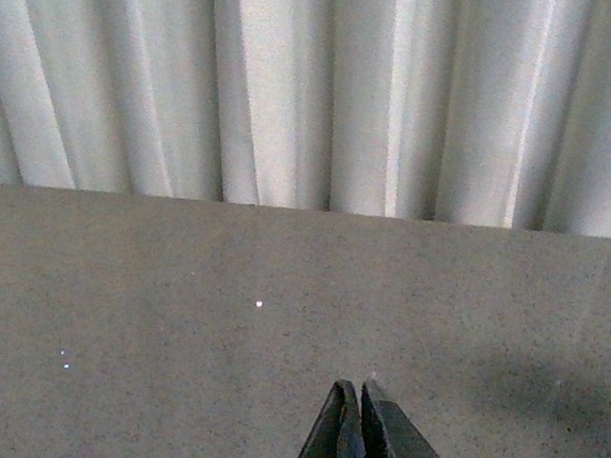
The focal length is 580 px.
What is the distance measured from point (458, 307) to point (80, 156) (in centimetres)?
48.2

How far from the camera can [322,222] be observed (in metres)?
0.71

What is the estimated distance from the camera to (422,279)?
59.1 cm

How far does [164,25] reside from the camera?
639 millimetres

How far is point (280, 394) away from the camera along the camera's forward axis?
1.437ft

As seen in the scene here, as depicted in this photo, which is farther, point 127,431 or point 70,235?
point 70,235

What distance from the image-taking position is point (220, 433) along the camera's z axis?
15.76 inches

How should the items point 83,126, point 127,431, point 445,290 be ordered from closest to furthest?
point 127,431 → point 445,290 → point 83,126

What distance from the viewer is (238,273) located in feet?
1.97

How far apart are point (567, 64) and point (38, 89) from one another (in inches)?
23.14

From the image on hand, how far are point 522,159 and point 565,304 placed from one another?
0.20 metres

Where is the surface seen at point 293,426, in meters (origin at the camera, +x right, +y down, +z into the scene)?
(-0.008, 0.142, 0.408)

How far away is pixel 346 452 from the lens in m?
0.08

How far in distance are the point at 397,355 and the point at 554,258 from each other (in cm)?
25.4

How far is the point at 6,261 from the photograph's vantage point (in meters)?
0.61

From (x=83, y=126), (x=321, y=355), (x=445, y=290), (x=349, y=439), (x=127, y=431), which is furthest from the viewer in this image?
(x=83, y=126)

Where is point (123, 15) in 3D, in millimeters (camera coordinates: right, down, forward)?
(-189, -221, 620)

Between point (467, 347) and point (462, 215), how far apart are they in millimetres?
249

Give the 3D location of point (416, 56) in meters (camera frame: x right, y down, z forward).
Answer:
(0.119, -0.184, 0.639)

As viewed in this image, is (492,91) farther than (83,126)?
No

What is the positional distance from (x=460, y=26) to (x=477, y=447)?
1.416ft

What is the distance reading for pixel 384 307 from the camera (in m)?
0.55

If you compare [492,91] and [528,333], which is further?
[492,91]
